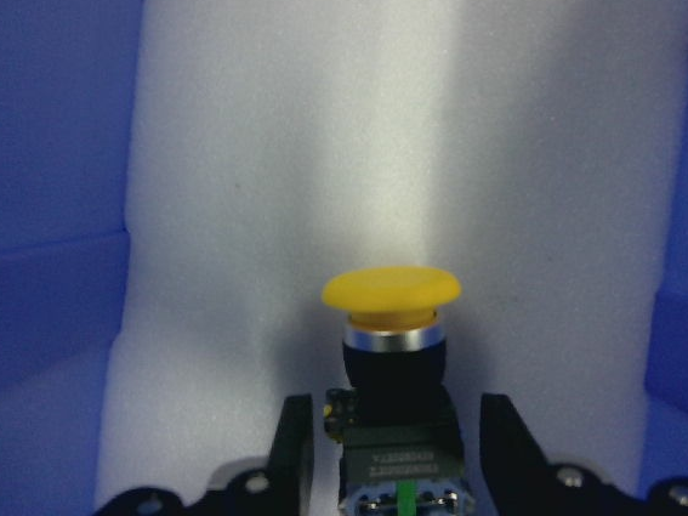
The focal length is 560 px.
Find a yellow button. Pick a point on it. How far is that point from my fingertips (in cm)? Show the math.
Where the fingertips would meet: pixel (395, 427), depth ≈ 16.0 cm
Yellow button: pixel (385, 298), depth ≈ 15.4 cm
Ahead = object depth - fingertip depth = 15.4 - 16.0 = -0.6 cm
Right of the fingertips ≈ -0.3 cm
Down from the fingertips ≈ -3.8 cm
Straight-line distance = √(ahead² + right² + down²) = √((-0.6)² + (-0.3)² + (-3.8)²) = 3.9 cm
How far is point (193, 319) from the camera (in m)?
0.18
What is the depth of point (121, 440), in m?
0.18
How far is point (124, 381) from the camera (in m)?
0.18
